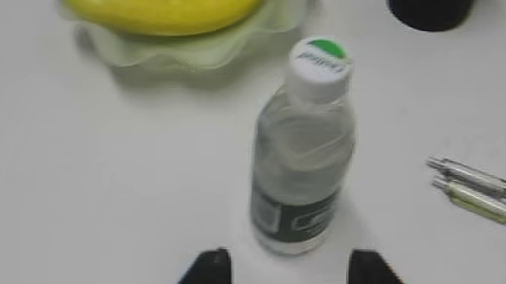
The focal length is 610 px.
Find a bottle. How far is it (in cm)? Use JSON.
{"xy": [304, 146], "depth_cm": 32.3}
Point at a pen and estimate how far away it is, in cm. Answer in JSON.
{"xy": [461, 194], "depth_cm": 44.1}
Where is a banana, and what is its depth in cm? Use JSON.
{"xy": [122, 8], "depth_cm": 48.6}
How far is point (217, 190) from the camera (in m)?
0.44
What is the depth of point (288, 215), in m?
0.36
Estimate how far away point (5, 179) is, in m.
0.45
